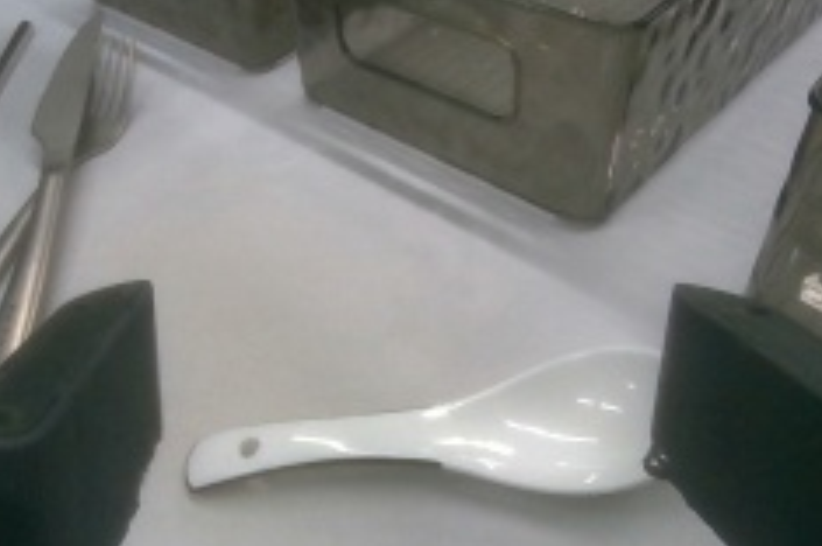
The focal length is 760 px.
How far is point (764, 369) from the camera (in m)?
0.081
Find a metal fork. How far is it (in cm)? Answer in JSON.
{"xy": [106, 117], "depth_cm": 34.7}
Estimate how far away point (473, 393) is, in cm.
22.5
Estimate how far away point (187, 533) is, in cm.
20.1
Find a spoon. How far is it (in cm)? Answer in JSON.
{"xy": [547, 435], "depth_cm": 21.1}
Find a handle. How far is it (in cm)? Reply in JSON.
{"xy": [253, 449], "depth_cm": 21.3}
